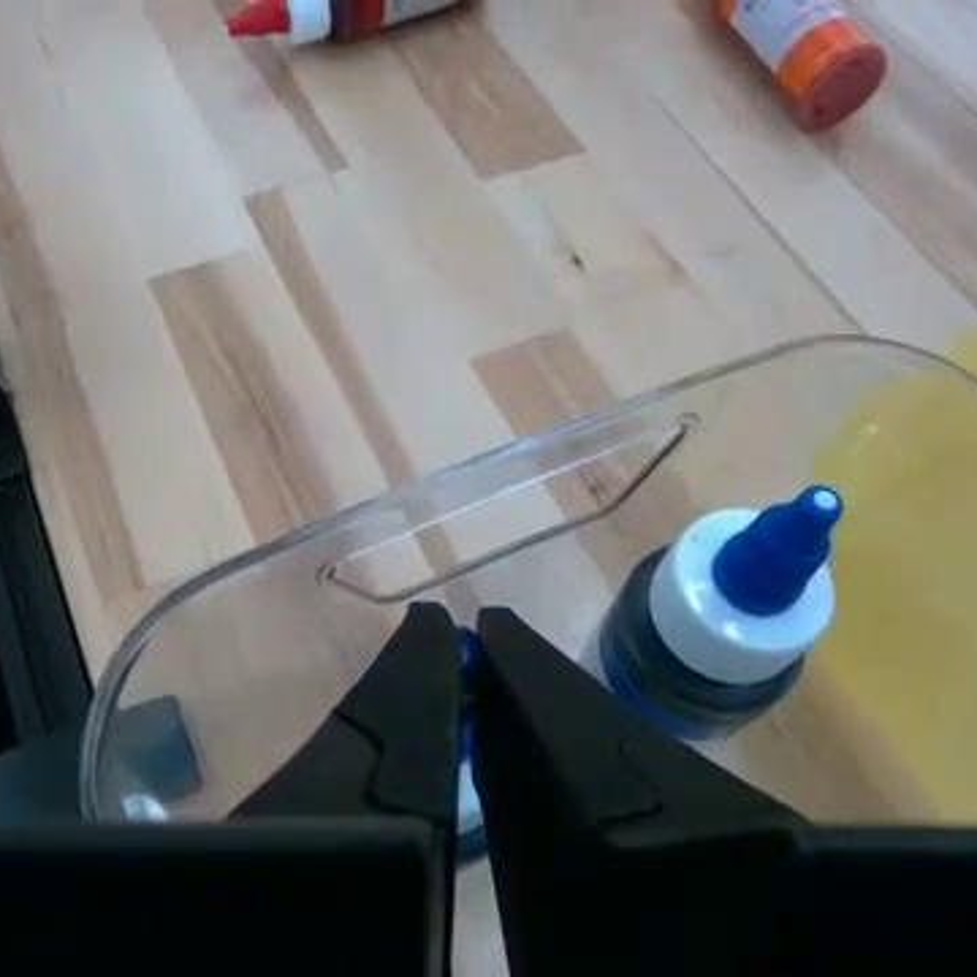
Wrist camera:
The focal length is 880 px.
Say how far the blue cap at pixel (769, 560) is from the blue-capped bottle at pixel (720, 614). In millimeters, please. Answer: 13 millimeters
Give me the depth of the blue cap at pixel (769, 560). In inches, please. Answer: 5 inches
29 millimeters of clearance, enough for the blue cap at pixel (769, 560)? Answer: yes
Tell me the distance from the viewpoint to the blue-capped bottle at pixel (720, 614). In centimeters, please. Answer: 14 centimeters
